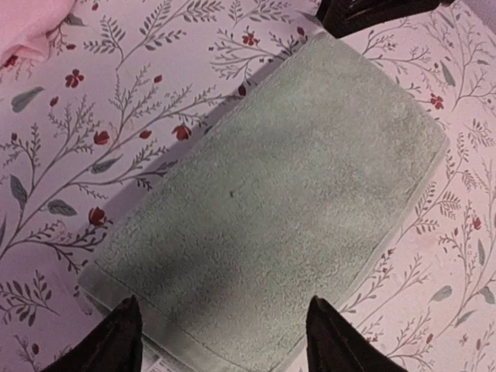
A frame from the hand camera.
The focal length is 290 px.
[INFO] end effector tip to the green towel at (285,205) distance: 8.2 centimeters
